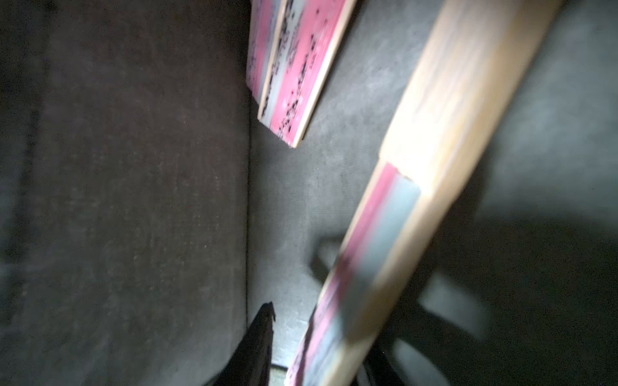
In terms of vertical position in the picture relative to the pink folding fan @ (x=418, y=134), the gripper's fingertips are further down.
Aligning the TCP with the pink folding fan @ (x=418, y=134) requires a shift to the right.
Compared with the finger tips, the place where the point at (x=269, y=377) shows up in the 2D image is lower.
